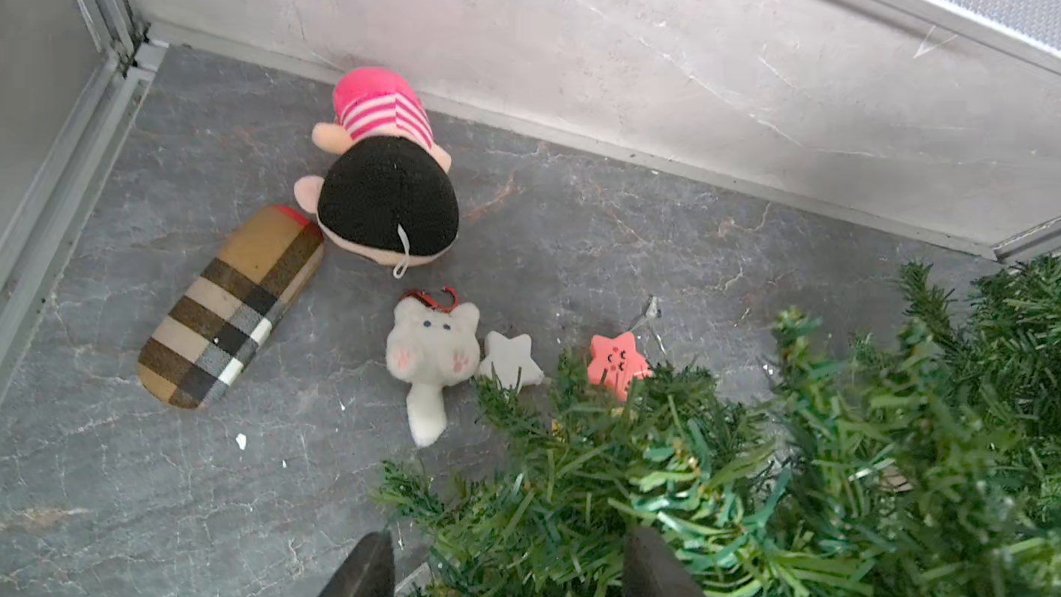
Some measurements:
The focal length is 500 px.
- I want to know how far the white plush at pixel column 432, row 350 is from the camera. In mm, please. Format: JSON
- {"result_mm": 390}
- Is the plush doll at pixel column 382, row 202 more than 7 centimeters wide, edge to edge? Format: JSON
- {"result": true}
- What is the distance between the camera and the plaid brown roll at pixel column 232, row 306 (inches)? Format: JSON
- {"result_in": 14.4}
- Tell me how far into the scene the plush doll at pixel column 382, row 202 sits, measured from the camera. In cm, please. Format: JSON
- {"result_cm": 38.4}
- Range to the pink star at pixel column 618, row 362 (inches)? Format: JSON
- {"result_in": 18.0}
